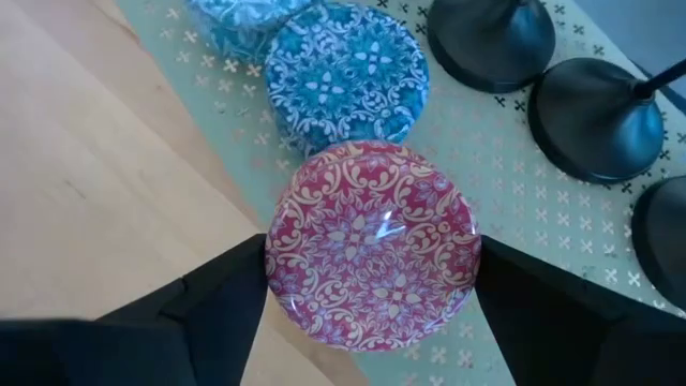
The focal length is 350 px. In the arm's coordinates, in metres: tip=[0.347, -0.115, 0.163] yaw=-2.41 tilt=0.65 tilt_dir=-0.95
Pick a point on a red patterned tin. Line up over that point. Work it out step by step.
Red patterned tin: at (372, 246)
Spot straight below the gripper: (375, 249)
Offset right in the picture: about -0.003 m
Offset up in the picture: about -0.001 m
Picture right, in the arm's axes = (cos(yaw), sin(yaw)) = (cos(-2.41), sin(-2.41)) = (-0.744, -0.668)
Picture up, in the arm's axes = (-sin(yaw), cos(yaw)) = (0.668, -0.744)
Move = offset right * picture right + offset up * picture up = -0.003 * (-0.744, -0.668) + (-0.001) * (0.668, -0.744) = (0.002, 0.003) m
New position = tip + move = (0.347, -0.115) + (0.002, 0.003) = (0.349, -0.112) m
Length of the move = sqrt(0.002^2 + 0.003^2) = 0.004 m
Lined up already (within 0.02 m)? 0.004 < 0.02, so yes
